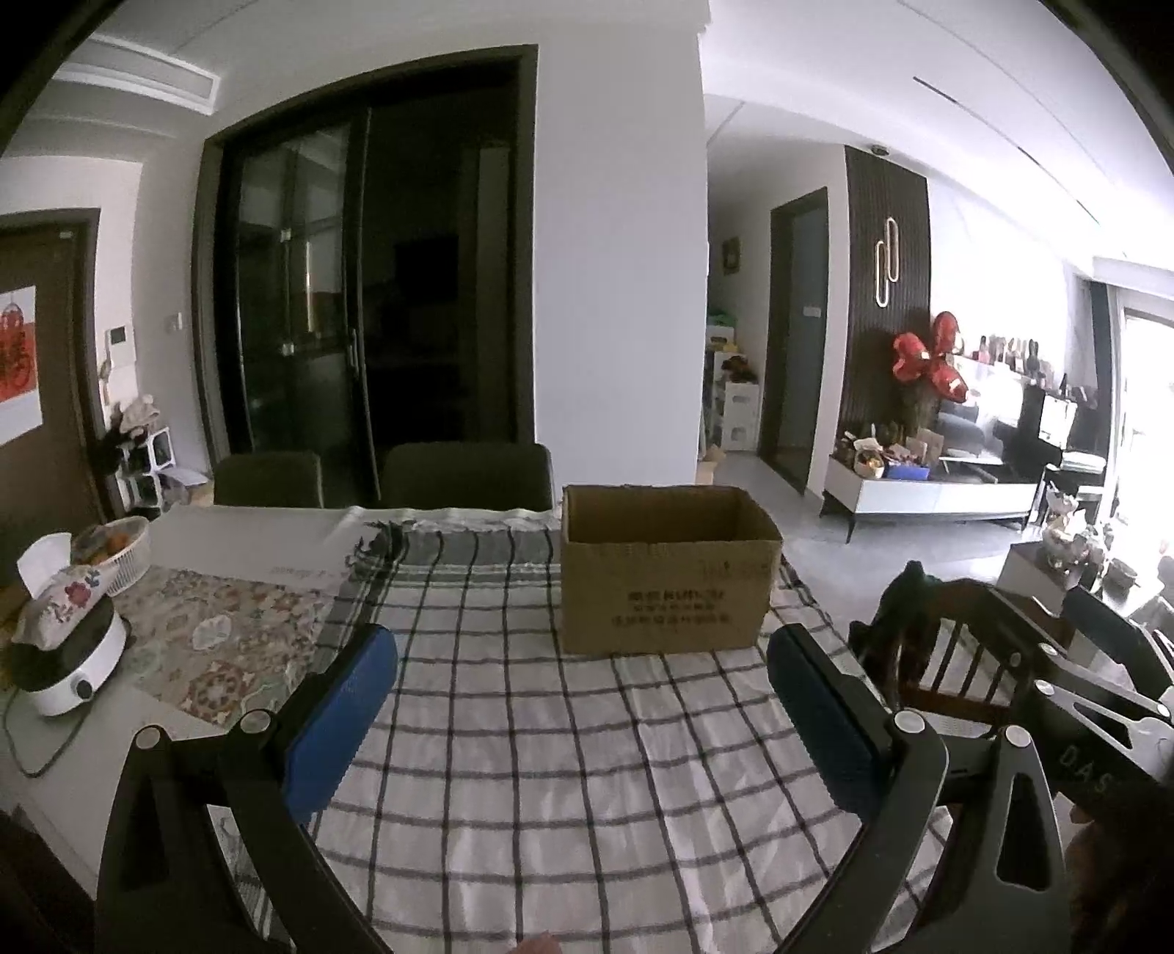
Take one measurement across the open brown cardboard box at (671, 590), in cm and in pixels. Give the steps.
Actual span ≈ 20.6 cm
Edges: (671, 486), (671, 654)
Apparent span = 654 − 486 = 168 px
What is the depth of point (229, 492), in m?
0.87
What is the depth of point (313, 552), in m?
0.68
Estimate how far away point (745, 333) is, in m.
3.70
